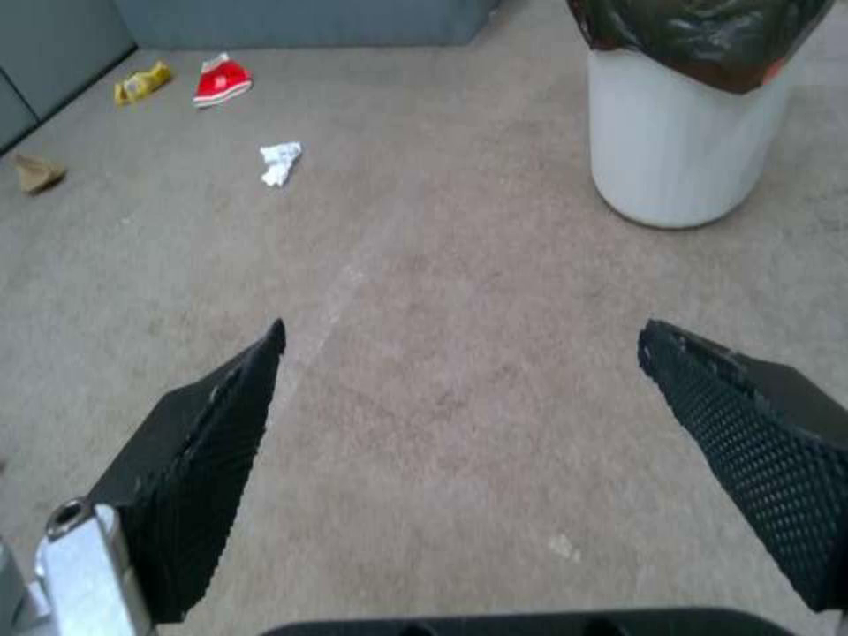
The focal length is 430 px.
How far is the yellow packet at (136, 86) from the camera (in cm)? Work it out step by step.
Physical size ≈ 19.9 cm
Opposite edges: (113, 98), (169, 70)
Size in pixels = √((169 - 113)² + (98 - 70)²) = 63 px
Distance from the camera = focal length × physical size / size in pixels = 430 × 19.9 / 63 = 135.8 cm
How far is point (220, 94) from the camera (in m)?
1.197
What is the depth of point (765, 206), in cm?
54.0
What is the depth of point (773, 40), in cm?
34.4
